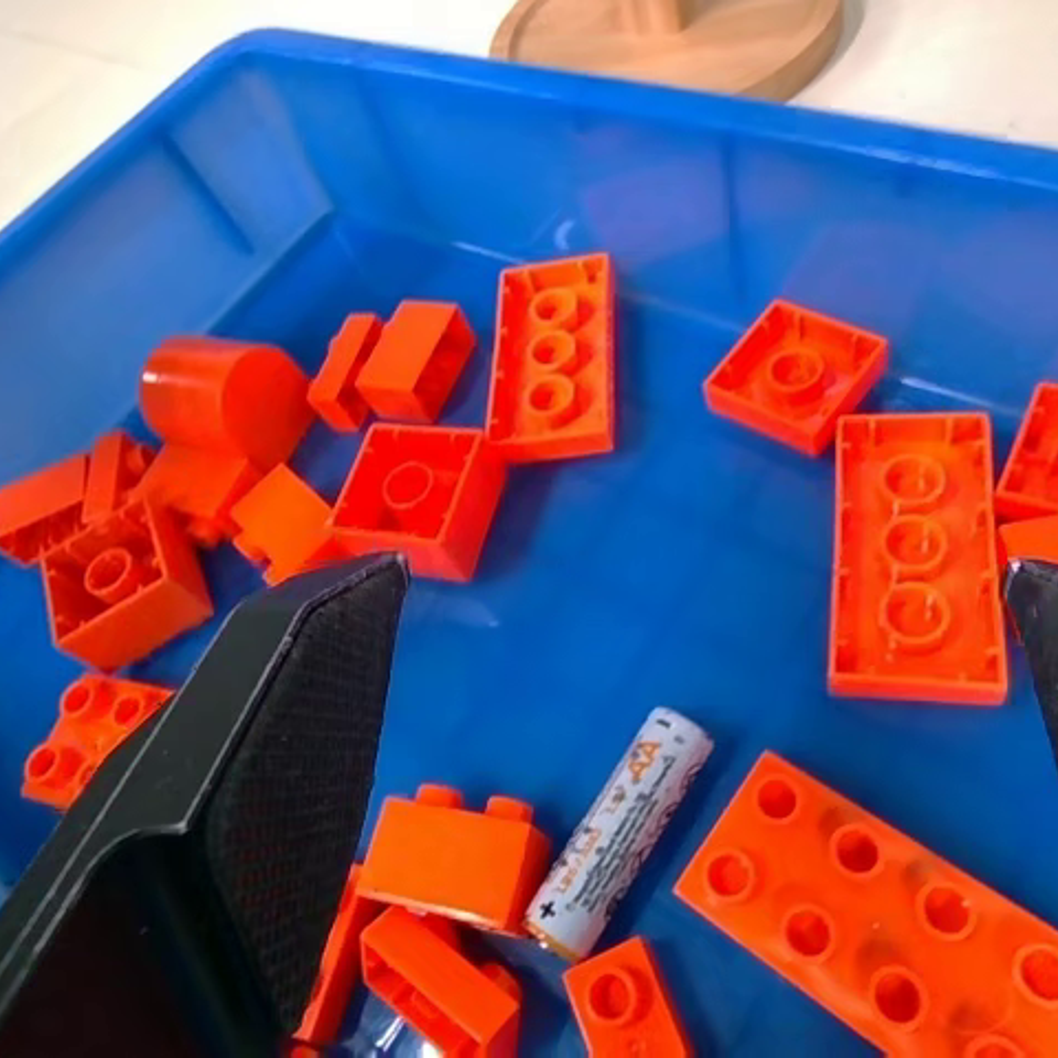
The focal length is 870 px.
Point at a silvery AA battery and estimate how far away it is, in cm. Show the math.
Position in the image: (596, 869)
Opposite edges: (548, 946), (686, 719)
Size in the image = √((686 - 548)² + (946 - 719)²) = 266 px
Real size ≈ 4.5 cm
Distance = focal length × real size / size in the image = 870 × 4.5 / 266 = 14.7 cm
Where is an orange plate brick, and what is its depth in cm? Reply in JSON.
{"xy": [915, 953], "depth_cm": 13.0}
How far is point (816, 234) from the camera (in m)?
0.182
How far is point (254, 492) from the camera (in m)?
0.215
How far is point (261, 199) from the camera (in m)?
0.275
